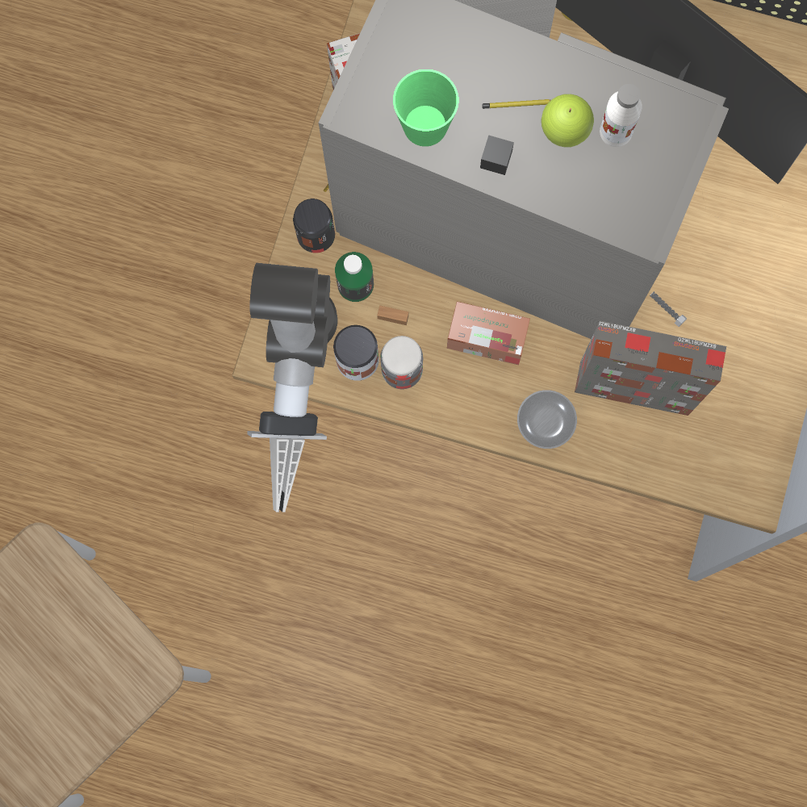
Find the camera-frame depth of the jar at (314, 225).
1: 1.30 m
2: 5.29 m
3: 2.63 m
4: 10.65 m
3
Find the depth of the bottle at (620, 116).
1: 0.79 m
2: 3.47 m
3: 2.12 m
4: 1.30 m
3
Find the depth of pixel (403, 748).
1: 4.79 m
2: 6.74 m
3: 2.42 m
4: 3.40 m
4
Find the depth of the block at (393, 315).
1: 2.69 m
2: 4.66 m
1
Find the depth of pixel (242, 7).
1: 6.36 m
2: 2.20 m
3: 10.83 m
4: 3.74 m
4
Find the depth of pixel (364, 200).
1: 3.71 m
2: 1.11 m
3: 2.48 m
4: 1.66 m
3
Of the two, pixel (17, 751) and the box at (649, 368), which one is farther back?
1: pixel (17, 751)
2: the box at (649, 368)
1
